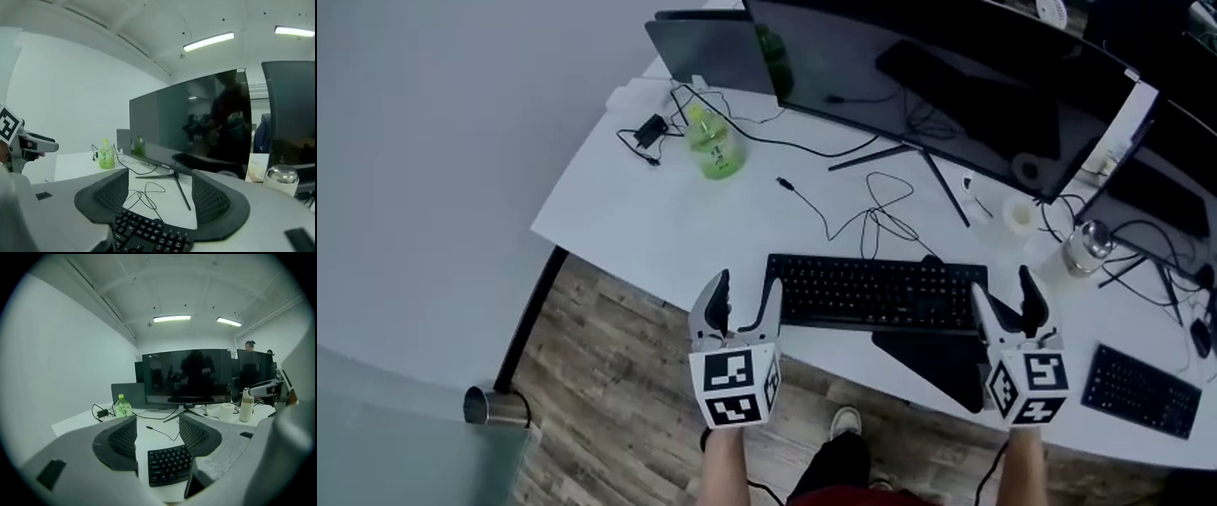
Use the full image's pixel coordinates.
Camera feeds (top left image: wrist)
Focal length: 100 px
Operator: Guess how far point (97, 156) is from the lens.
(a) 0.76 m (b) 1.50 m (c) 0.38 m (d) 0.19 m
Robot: (a)
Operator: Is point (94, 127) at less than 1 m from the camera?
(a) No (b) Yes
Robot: (a)
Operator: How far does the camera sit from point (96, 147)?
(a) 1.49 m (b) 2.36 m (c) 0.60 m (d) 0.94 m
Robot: (a)
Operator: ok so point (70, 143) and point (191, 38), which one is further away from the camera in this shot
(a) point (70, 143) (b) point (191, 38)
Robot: (b)
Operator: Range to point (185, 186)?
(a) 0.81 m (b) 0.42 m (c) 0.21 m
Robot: (b)
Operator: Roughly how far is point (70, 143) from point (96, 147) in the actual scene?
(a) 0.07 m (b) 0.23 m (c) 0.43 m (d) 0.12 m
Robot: (c)
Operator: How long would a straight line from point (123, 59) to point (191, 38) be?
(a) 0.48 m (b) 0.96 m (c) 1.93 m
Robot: (c)
